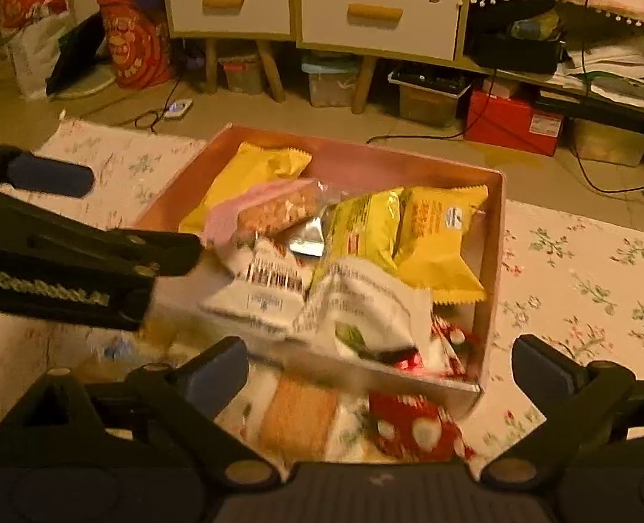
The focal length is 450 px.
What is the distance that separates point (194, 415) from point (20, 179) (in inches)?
6.83

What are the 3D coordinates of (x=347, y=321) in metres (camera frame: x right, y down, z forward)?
(0.013, 0.032, 0.237)

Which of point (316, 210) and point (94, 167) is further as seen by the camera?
point (94, 167)

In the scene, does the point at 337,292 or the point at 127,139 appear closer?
the point at 337,292

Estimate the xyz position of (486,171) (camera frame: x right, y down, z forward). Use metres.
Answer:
(0.129, -0.071, 0.334)

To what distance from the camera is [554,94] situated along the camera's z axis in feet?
2.76

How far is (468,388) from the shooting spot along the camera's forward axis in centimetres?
21.0

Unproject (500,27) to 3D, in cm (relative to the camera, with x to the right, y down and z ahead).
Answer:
(35.7, -48.2, 77.7)

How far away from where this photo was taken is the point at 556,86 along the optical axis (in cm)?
81.4

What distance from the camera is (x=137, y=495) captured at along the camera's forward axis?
0.167ft

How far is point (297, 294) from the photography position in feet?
0.87

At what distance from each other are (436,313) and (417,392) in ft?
0.28

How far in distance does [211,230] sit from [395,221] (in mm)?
125

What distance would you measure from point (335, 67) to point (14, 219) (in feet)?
3.43

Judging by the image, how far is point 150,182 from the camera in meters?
0.42

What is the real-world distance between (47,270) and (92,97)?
4.926 feet

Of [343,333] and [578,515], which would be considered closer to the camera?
[578,515]

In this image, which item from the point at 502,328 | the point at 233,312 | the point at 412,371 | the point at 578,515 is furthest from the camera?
the point at 502,328

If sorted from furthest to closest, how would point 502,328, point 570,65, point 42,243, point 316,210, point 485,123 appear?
1. point 485,123
2. point 570,65
3. point 316,210
4. point 502,328
5. point 42,243

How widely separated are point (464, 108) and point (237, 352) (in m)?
1.11

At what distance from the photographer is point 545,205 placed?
2.772 feet

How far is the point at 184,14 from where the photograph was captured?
1.02m

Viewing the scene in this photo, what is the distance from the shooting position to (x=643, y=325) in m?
0.27
